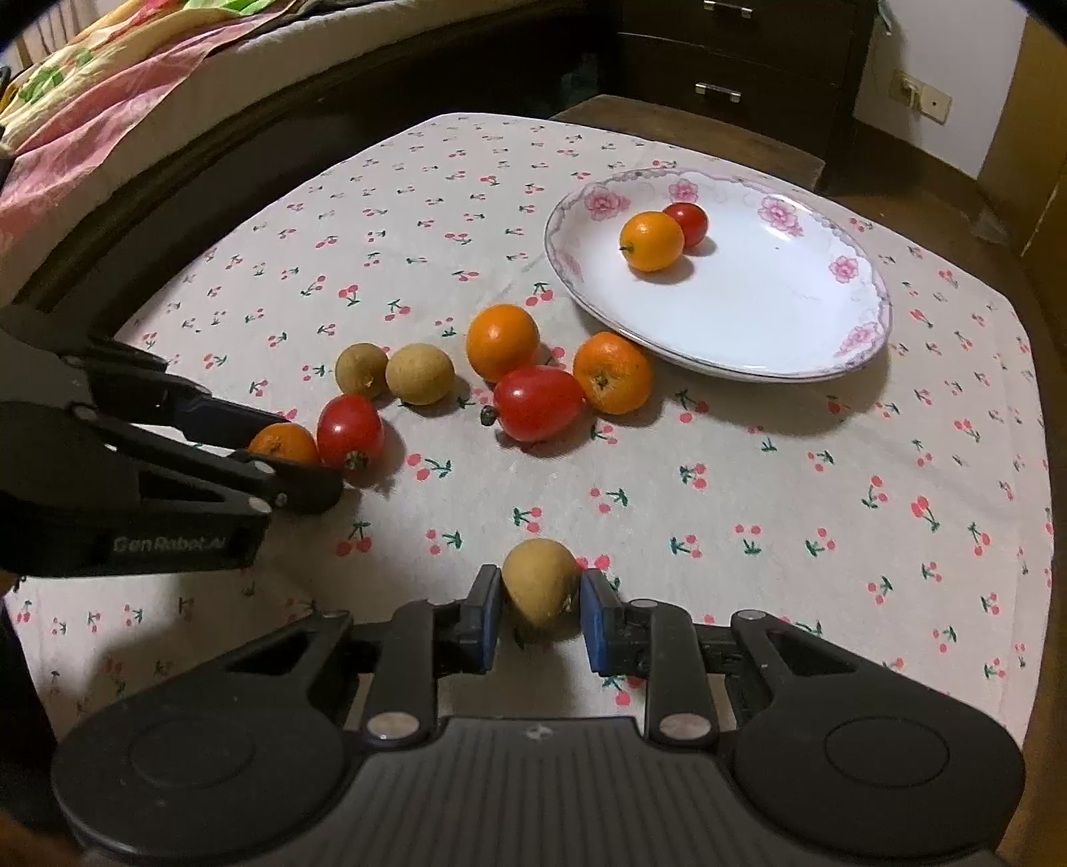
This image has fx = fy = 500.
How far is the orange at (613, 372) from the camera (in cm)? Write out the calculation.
Real size ≈ 3.5 cm
Endpoints: (593, 335), (634, 410)
Apparent size = √((634 − 593)² + (410 − 335)²) = 85 px
Depth = focal length × real size / apparent size = 500 × 3.5 / 85 = 20.6 cm
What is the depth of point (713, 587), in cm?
17.1
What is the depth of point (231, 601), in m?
0.173
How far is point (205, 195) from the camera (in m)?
0.306
